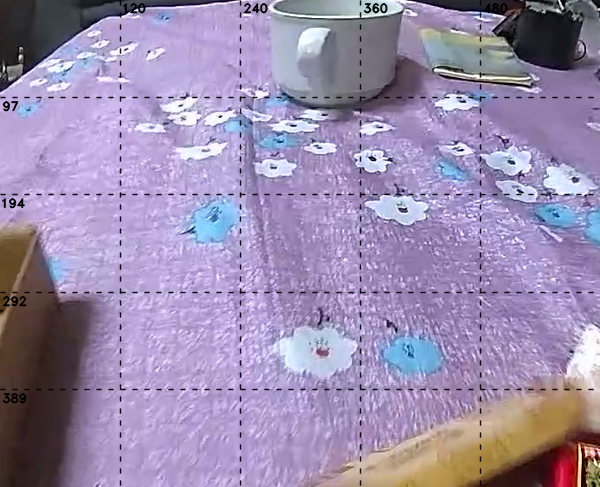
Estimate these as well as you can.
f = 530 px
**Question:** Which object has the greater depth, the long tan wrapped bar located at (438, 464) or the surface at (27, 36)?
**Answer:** the surface at (27, 36)

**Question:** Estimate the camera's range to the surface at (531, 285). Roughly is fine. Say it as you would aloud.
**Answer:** twenty centimetres

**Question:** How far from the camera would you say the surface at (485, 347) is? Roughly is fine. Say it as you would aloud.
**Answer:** eighteen centimetres

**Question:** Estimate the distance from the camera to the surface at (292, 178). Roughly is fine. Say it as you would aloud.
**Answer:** twenty-six centimetres

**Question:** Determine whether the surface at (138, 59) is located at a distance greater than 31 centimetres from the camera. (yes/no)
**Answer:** yes

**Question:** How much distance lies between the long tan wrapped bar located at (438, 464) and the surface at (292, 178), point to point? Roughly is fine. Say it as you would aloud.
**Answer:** eighteen centimetres

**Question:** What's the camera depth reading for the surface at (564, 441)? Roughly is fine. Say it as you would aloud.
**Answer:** thirteen centimetres

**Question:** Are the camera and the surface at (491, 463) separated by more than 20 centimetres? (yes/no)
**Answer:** no

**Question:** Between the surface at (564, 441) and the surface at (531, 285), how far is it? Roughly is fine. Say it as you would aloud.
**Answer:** eight centimetres

